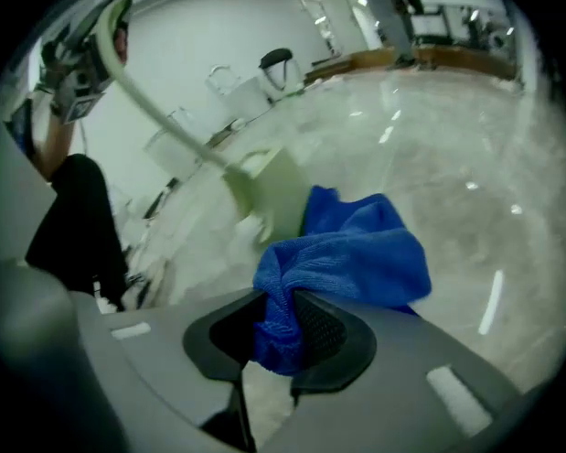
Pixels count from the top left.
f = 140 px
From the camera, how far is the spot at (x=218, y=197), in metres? Maybe 0.432 m.
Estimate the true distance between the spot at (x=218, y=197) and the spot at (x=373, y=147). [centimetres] Just about 45.0 cm.
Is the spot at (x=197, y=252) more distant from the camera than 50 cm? no
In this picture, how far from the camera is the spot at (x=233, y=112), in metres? 1.228 m or so.
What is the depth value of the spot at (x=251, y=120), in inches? Looks like 49.2 in.
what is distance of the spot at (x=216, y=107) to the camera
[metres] Approximately 1.426 m.
